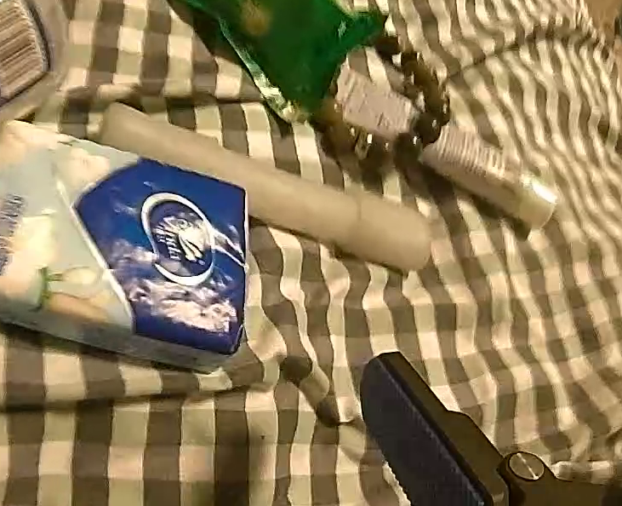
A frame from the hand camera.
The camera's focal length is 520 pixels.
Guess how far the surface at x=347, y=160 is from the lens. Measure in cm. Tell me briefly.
I'd say 20.1 centimeters.
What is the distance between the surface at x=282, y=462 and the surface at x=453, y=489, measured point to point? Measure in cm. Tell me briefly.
Just about 7.3 centimeters.
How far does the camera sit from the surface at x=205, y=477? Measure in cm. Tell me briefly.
12.9 centimeters, roughly.
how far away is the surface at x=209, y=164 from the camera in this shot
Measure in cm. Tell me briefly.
Roughly 16.1 centimeters from the viewpoint.
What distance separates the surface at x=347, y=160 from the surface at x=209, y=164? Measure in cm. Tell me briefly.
It comes to 6.1 centimeters.
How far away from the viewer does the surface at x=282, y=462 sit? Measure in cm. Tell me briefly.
14.3 centimeters or so.
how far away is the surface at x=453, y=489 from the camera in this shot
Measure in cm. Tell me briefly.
I'd say 8.1 centimeters.
